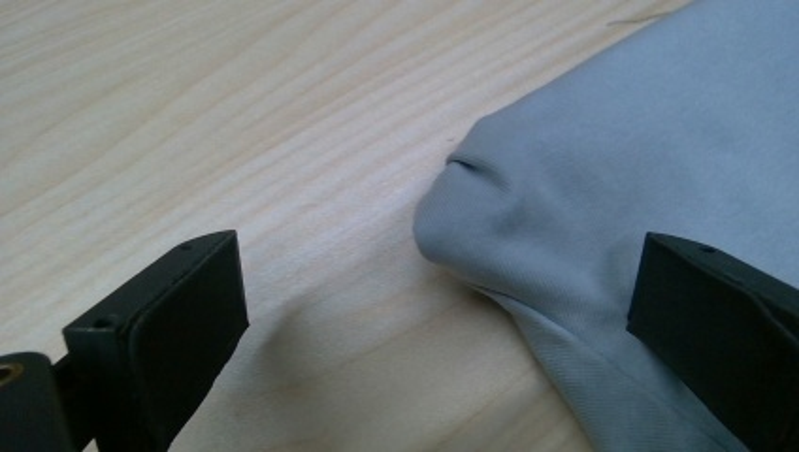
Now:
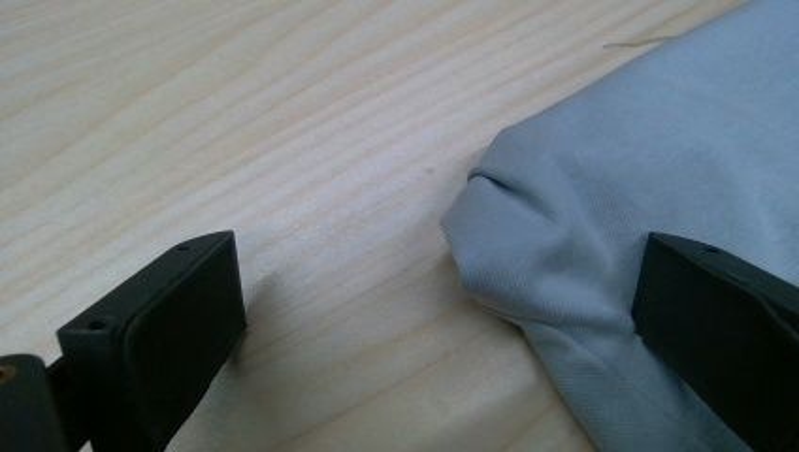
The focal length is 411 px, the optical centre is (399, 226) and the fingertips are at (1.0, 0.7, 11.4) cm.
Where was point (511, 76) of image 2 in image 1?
[522, 54]
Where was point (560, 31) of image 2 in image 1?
[567, 12]
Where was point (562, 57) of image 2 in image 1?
[569, 35]
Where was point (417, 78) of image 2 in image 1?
[432, 62]
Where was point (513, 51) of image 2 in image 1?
[523, 32]
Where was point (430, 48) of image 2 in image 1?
[445, 34]
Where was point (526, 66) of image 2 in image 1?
[536, 45]
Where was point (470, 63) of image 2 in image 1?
[483, 45]
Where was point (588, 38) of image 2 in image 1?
[594, 17]
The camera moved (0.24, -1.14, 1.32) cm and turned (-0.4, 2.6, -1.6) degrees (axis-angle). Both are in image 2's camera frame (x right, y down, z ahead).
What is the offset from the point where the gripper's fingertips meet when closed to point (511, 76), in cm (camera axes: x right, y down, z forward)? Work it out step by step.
Match in image 1: (522, 54)
Lens distortion: small
With the camera's turn undone = (522, 54) rotated by (0.4, -2.6, 1.6) degrees = (507, 56)
Disparity in y = 56 - 76 = -20 px
Pixels from centre = 56 - 226 = -170 px
Depth = (focal length * move down - pixels from centre * move ahead) / disparity = (411 * (-1.14) - (-170) * 1.32) / (-20) = (-468.54 - (-224.4)) / (-20) = -244.14 / (-20) = 12.2 cm
Right of the camera = (x - centre x) * depth / focal length = (511 - 399) * 12.2 / 411 = 3.3 cm
Down from the camera = (y - centre y) * depth / focal length = (76 - 226) * 12.2 / 411 = -4.5 cm
From the fingertips = (right, down, depth) - fingertips = (3.3, -4.5, 12.2) - (1.0, 0.7, 11.4) = (2.3, -5.2, 0.8) cm
Between the fingers? no
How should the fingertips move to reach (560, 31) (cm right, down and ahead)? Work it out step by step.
Match in image 1: (567, 12)
Lens distortion: small
With the camera's turn undone = (567, 12) rotated by (0.4, -2.6, 1.6) degrees = (552, 17)
Disparity in y = 17 - 31 = -14 px
Pixels from centre = 17 - 226 = -209 px
Depth = (focal length * move down - pixels from centre * move ahead) / disparity = (411 * (-1.14) - (-209) * 1.32) / (-14) = (-468.54 - (-275.88)) / (-14) = -192.66 / (-14) = 13.8 cm
Right of the camera = (x - centre x) * depth / focal length = (560 - 399) * 13.8 / 411 = 5.4 cm
Down from the camera = (y - centre y) * depth / focal length = (31 - 226) * 13.8 / 411 = -6.5 cm
From the fingertips = (right, down, depth) - fingertips = (5.4, -6.5, 13.8) - (1.0, 0.7, 11.4) = (4.4, -7.2, 2.4) cm
Between the fingers? no
